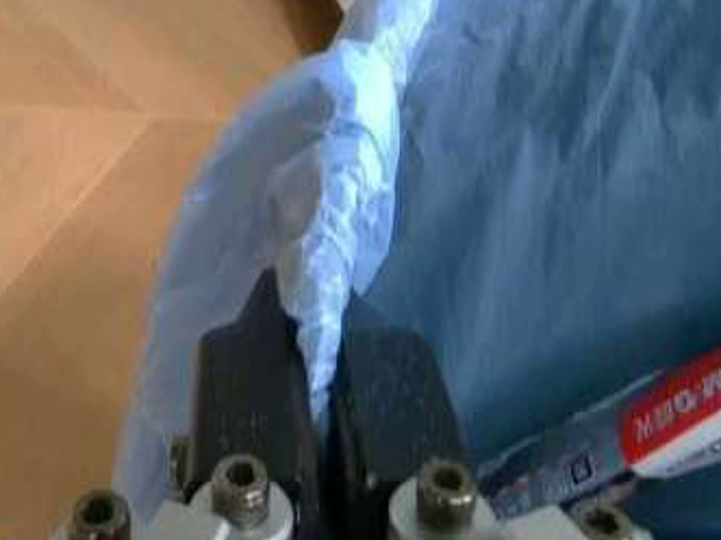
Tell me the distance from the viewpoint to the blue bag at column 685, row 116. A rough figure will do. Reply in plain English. Roughly 192 millimetres.
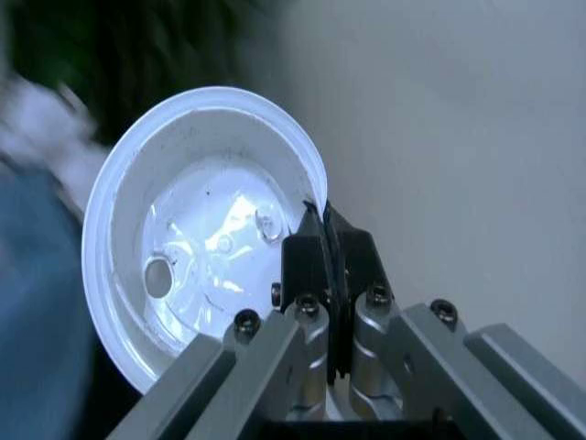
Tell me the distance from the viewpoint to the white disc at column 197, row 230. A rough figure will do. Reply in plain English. Roughly 159 millimetres.
